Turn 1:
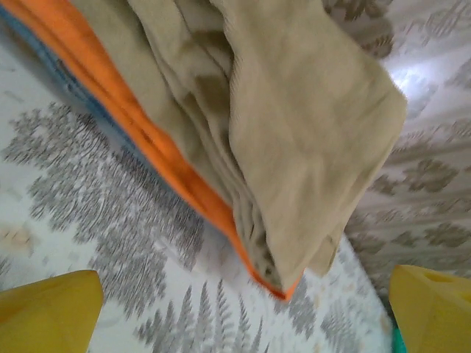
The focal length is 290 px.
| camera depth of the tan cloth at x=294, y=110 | 23.0 centimeters. |
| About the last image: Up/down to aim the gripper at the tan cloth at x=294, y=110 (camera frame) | Up. |
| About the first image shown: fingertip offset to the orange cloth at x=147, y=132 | 5.5 centimeters left, then 2.2 centimeters up, then 9.4 centimeters forward. |
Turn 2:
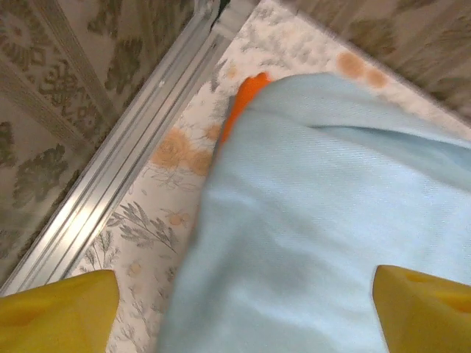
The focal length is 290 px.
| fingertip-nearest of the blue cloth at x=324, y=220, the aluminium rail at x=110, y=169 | The blue cloth. |
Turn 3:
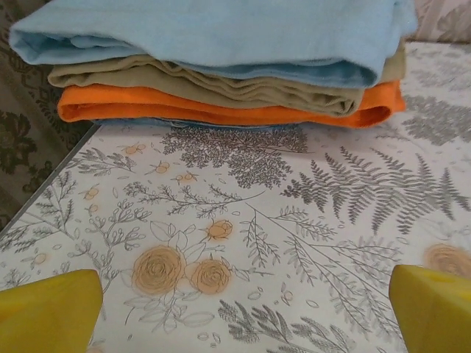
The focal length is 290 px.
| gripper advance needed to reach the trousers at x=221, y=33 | 20.5 centimeters. |
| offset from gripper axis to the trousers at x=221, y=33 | 1.7 centimeters left, then 7.6 centimeters up. |
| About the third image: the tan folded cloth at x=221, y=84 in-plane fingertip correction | 1.8 centimeters left, then 3.4 centimeters up. |
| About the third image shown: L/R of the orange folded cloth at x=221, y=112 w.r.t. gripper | Left. |
